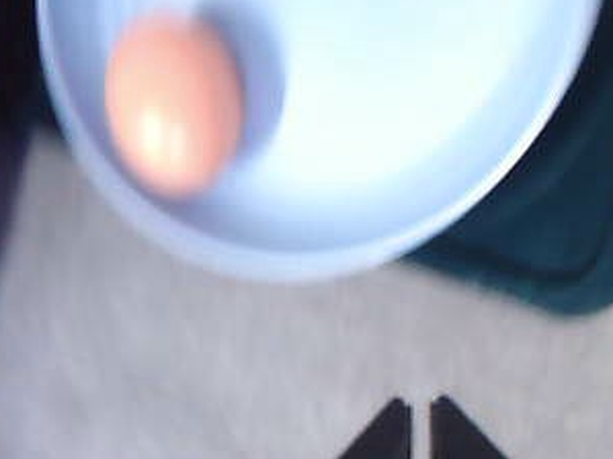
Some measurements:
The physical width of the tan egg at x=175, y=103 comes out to 44mm.
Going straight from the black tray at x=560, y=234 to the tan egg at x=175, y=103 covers 128mm.
